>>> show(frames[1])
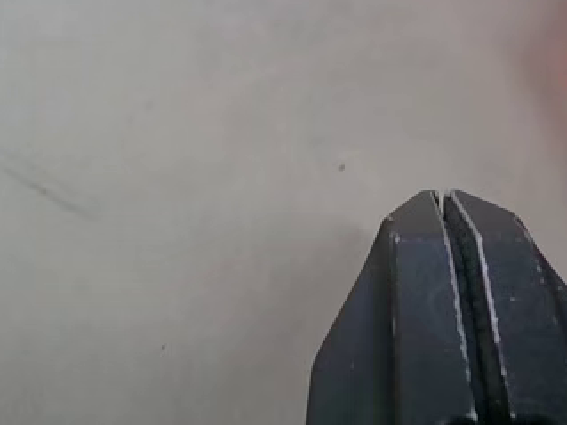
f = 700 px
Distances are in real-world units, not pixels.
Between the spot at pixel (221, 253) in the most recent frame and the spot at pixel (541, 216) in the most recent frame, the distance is 6 centimeters.
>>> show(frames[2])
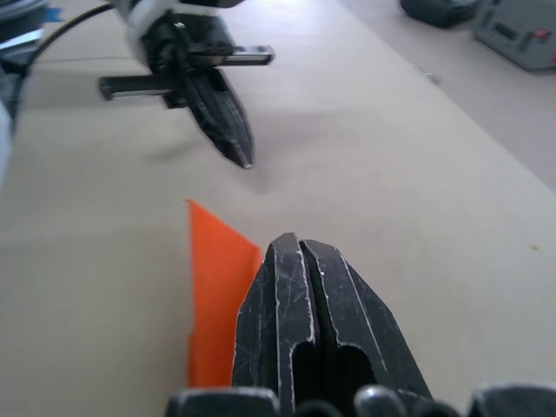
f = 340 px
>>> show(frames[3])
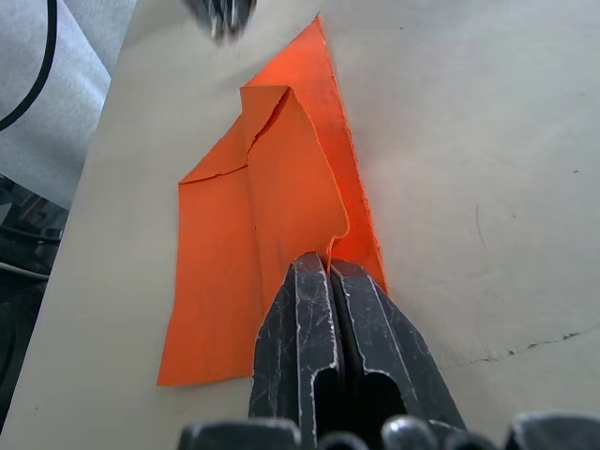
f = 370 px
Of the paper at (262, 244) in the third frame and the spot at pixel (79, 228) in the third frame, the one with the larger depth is the spot at pixel (79, 228) in the third frame.
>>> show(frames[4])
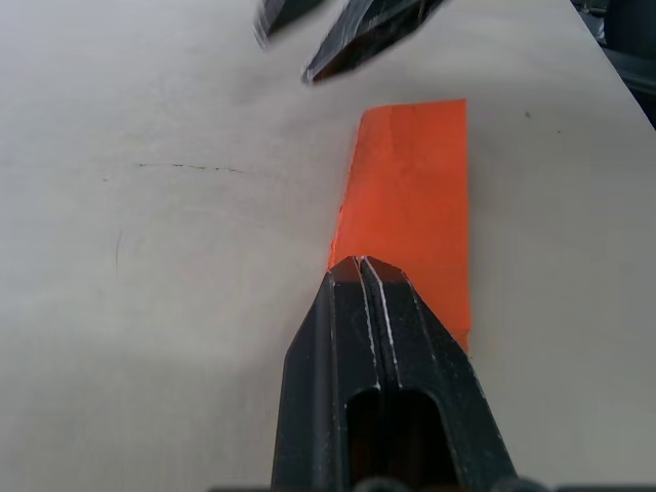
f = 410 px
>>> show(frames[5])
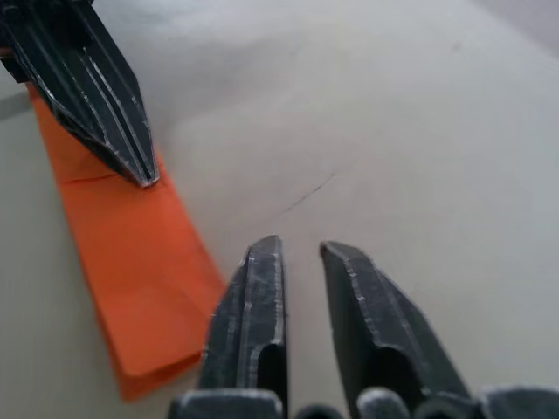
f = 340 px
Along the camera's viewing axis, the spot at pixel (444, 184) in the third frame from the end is 11 centimeters out.
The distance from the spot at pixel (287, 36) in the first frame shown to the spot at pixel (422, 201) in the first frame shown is 8 centimeters.
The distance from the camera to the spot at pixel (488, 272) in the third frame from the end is 9 centimeters.
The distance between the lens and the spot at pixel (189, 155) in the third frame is 17 centimeters.
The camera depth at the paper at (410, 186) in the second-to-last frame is 12 centimeters.
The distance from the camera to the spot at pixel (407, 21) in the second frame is 50 centimeters.
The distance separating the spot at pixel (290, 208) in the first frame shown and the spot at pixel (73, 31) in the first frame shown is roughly 6 centimeters.
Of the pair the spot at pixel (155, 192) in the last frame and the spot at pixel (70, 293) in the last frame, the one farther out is the spot at pixel (155, 192) in the last frame.
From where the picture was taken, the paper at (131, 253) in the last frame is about 11 centimeters away.
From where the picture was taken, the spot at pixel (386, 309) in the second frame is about 7 centimeters away.
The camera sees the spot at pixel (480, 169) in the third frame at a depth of 11 centimeters.
